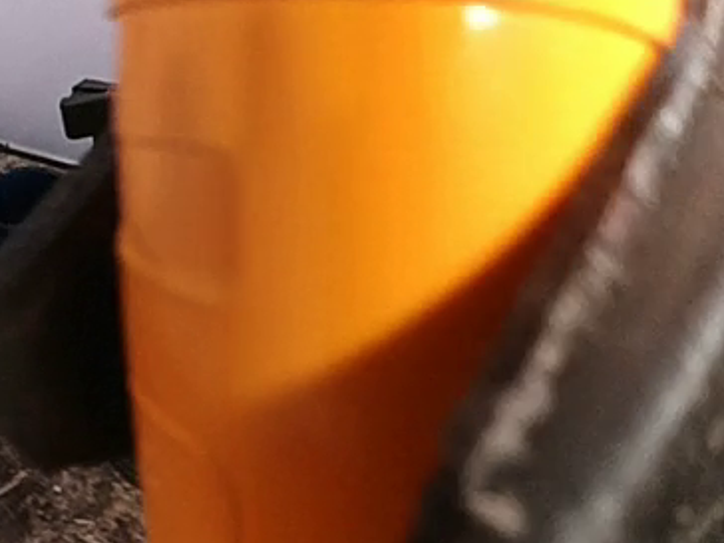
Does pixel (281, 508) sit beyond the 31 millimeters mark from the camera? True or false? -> true
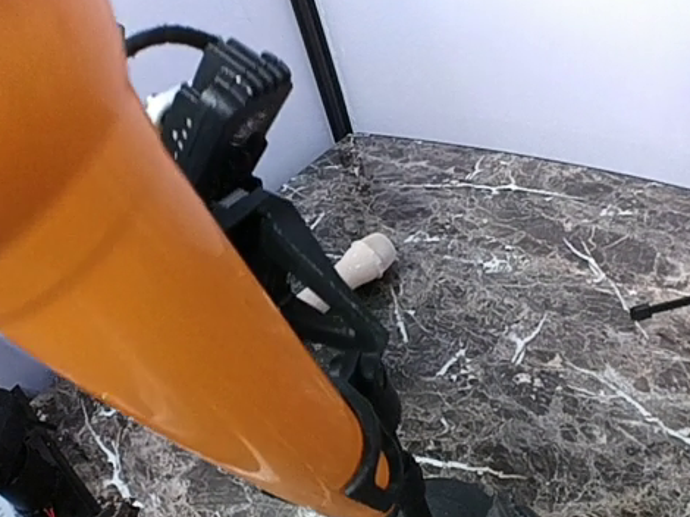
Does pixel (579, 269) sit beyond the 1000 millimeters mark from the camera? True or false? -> false
